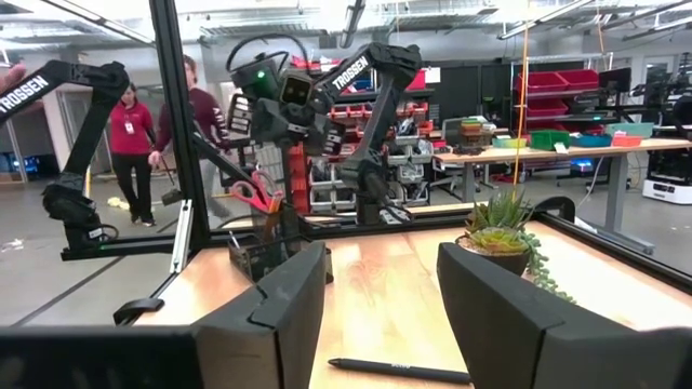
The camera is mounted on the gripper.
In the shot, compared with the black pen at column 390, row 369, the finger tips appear higher.
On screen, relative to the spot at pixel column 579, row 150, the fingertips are lower.
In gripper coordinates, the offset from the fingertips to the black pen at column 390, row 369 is 32 millimetres right, 224 millimetres down and 166 millimetres forward.
